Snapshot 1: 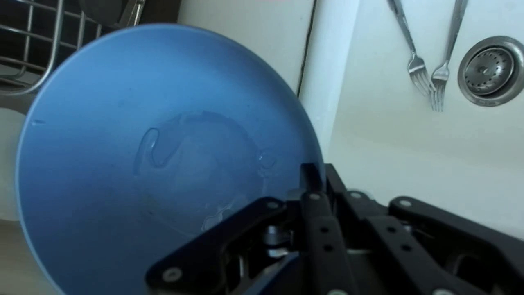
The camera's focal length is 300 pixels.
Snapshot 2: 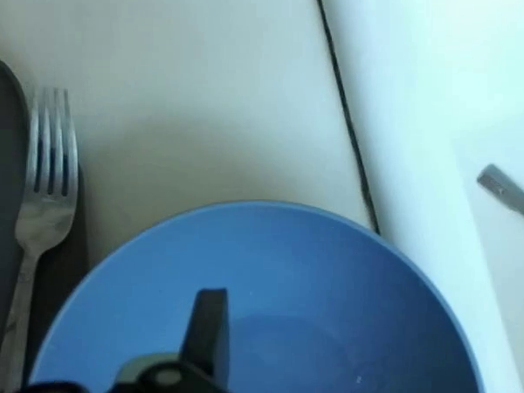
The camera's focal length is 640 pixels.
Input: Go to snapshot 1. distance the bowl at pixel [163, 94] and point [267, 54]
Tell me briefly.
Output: Looks like 0.171m.
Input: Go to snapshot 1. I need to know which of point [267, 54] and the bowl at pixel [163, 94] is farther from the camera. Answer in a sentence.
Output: It's point [267, 54].
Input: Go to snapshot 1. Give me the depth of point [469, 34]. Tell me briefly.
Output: Around 0.488m.
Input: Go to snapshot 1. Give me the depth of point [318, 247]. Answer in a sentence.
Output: The depth is 0.089m.
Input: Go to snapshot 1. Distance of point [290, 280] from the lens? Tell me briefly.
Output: Approximately 0.085m.
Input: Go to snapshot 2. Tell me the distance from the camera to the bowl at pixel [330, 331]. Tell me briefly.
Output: Estimated at 0.286m.
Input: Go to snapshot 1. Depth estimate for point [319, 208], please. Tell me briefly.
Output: Maybe 0.118m.
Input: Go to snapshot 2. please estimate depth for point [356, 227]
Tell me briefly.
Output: Looks like 0.240m.
